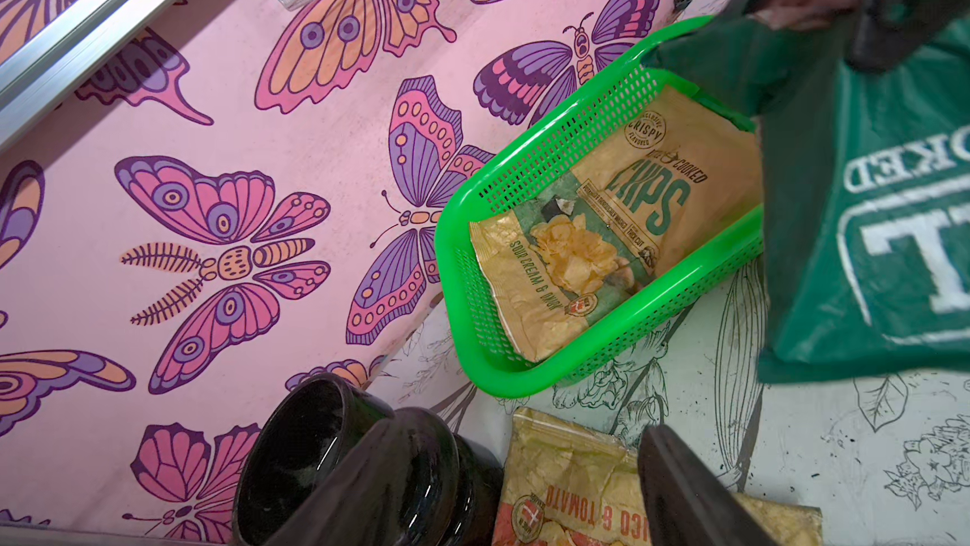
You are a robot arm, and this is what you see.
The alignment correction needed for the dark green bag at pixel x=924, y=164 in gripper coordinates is 12.2 cm right and 5.1 cm up.
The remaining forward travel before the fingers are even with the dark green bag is 4.9 cm.
